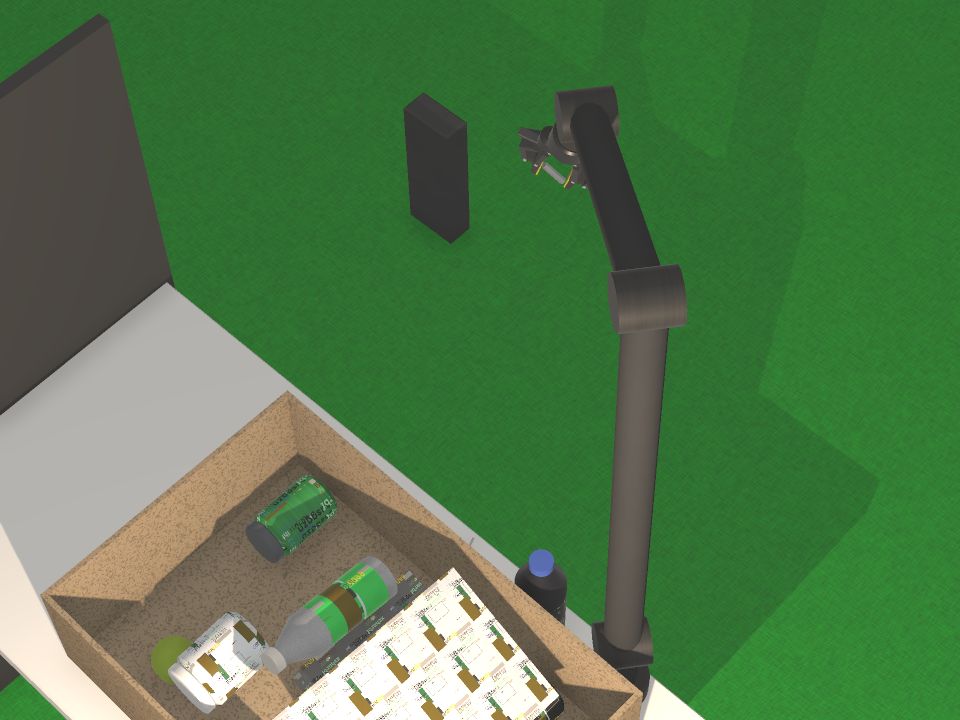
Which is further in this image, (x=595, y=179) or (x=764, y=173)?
(x=764, y=173)

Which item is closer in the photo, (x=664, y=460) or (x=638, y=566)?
(x=638, y=566)

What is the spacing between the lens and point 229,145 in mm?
3692

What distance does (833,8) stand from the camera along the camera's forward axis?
3874mm

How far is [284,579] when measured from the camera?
2466mm

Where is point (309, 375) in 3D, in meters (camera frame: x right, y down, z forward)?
(-0.302, 0.027, 3.393)

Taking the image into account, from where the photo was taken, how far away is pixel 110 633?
2.426m

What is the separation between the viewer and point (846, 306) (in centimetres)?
346.3

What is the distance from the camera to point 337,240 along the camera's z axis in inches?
140.16

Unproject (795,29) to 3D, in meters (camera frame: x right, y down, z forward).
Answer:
(0.634, -0.664, 3.843)

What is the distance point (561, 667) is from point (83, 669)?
0.598m

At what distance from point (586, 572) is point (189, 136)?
1204mm

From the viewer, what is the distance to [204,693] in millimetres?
2282

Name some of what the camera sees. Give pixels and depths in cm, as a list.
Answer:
- jar [291,518]: 244.4 cm

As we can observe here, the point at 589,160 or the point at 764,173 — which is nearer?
the point at 589,160

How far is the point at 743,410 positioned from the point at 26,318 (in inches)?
52.84

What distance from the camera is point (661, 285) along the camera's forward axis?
1751mm

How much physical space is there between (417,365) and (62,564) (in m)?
1.045
